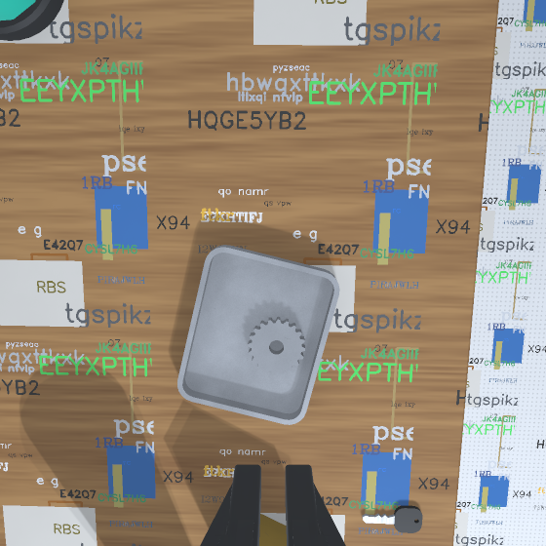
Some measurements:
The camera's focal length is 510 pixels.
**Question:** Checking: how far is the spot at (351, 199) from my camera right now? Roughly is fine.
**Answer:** approximately 39 cm

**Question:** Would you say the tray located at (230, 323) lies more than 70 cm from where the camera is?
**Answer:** no

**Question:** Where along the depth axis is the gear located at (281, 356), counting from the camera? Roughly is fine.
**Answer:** approximately 40 cm

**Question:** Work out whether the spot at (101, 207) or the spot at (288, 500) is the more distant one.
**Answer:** the spot at (101, 207)

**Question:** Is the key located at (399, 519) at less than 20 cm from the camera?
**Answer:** no

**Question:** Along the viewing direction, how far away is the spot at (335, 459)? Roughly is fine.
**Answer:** approximately 42 cm

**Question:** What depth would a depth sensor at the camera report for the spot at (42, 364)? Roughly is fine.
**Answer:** approximately 42 cm

